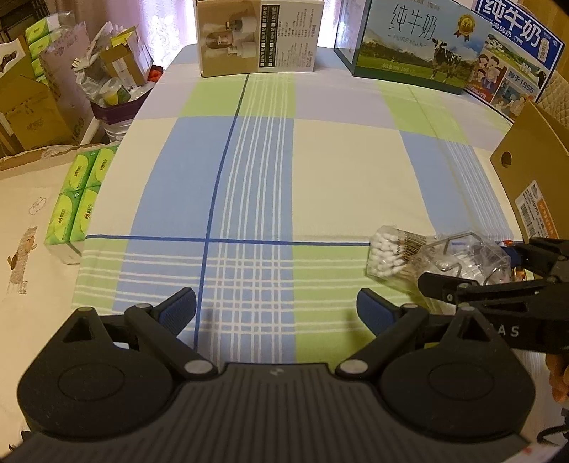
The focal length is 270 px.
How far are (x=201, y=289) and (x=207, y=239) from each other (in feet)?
0.14

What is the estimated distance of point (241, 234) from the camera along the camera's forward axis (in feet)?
0.73

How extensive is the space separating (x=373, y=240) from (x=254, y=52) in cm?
31.5

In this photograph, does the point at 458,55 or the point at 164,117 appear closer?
the point at 164,117

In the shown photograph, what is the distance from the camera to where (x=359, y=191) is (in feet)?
0.83

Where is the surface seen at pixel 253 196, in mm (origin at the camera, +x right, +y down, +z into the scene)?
(-23, -29, 243)

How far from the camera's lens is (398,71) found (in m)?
0.37

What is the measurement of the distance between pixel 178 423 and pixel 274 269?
0.555 ft

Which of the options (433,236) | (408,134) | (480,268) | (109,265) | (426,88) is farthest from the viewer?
(426,88)

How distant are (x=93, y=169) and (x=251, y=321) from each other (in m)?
0.53

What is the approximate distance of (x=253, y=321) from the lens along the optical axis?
0.18 metres

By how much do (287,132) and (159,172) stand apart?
0.488 feet

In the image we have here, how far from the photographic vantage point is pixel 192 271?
0.20m

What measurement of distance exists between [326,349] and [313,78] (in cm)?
37.5

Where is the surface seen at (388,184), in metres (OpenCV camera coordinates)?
(0.116, -0.046, 0.262)

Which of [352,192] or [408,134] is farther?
[408,134]

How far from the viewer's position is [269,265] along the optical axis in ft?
0.69

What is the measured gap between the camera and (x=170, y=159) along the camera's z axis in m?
0.26

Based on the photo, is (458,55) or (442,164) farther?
(458,55)

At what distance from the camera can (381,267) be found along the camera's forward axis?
0.649 ft

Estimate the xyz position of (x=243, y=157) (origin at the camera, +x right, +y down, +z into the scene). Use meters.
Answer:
(-0.036, -0.072, 0.267)

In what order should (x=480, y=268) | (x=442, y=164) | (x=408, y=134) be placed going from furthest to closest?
(x=408, y=134)
(x=442, y=164)
(x=480, y=268)

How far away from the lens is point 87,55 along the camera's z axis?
1.793 feet
